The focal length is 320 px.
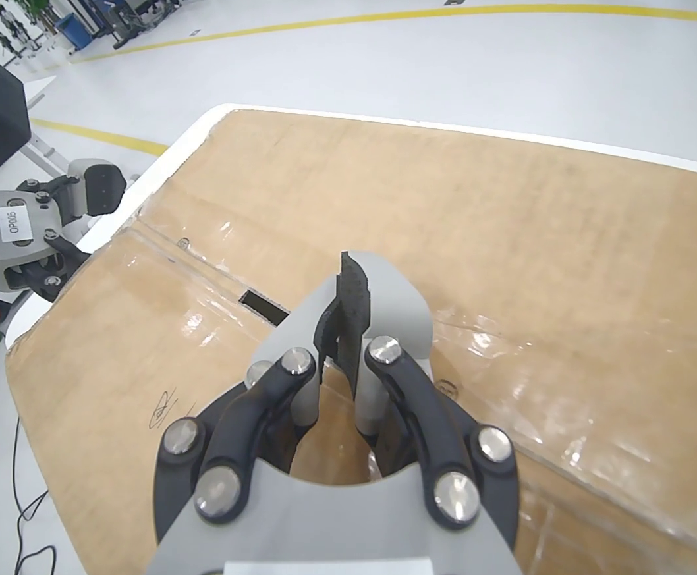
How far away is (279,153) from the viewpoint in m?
0.192

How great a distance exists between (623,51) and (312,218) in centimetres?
178.2

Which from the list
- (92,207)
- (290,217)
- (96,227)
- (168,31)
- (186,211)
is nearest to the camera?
(290,217)

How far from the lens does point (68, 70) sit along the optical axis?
404.2cm

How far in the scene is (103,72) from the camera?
3.464 meters

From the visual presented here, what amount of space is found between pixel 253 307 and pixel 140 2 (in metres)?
5.553

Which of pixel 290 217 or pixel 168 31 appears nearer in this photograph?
pixel 290 217

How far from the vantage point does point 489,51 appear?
4.633 feet

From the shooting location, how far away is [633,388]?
87mm

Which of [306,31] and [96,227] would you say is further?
[306,31]

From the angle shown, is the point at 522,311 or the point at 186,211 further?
the point at 186,211

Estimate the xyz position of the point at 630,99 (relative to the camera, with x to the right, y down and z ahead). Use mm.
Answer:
(1018, -676, 1046)

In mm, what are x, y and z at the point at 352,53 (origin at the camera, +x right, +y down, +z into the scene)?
(16, -1391, 1793)

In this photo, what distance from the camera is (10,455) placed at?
113.7cm

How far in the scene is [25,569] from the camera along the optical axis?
89.5cm

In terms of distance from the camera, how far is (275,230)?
0.531ft

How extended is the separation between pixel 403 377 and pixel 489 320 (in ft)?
0.144

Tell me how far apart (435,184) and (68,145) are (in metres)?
3.776

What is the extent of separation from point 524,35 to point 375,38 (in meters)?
0.844

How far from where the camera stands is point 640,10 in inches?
48.48

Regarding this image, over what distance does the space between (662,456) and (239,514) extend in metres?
0.105

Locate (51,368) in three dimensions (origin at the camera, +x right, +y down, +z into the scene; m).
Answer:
(-0.164, 0.045, 0.165)

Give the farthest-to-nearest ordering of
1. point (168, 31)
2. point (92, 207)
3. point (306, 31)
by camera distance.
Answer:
point (168, 31), point (306, 31), point (92, 207)
